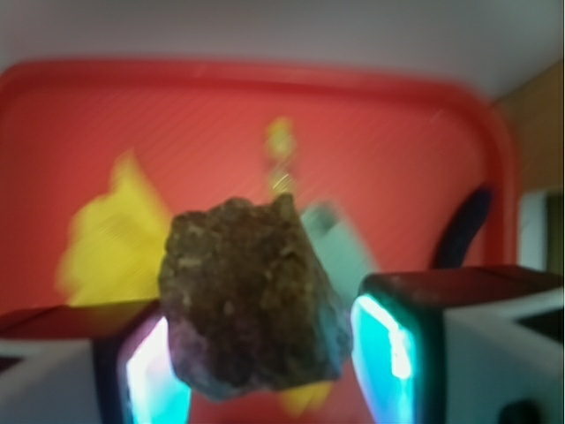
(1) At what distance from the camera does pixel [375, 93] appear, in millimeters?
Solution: Approx. 203 millimeters
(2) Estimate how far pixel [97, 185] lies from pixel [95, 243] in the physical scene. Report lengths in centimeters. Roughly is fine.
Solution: Approx. 4 centimeters
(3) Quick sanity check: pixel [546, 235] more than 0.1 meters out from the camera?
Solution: Yes
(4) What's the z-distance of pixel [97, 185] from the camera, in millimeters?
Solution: Approx. 200 millimeters
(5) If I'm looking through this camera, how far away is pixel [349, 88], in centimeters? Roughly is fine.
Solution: Approx. 20 centimeters
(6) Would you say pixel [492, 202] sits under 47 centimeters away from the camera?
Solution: Yes
